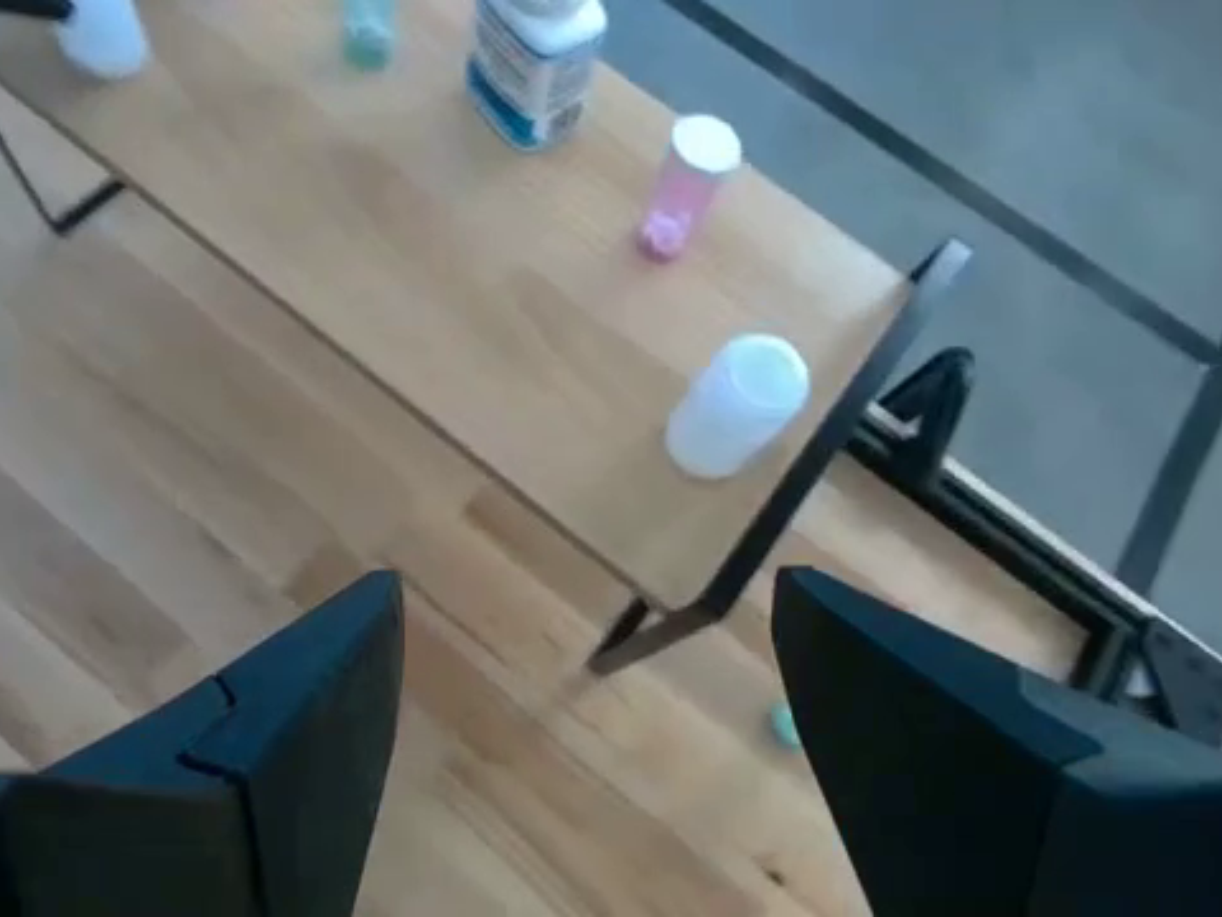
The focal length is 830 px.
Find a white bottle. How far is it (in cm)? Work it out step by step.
Location: (737, 403)
Endpoints: (697, 373), (772, 439)
Span in pixels = √((772 − 697)² + (439 − 373)²) = 100 px
True span ≈ 3.3 cm
Distance = focal length × true span ÷ span in pixels = 830 × 3.3 ÷ 100 = 27.4 cm
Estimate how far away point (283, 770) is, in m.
0.07
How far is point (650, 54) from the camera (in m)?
1.79
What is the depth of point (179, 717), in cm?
6.7
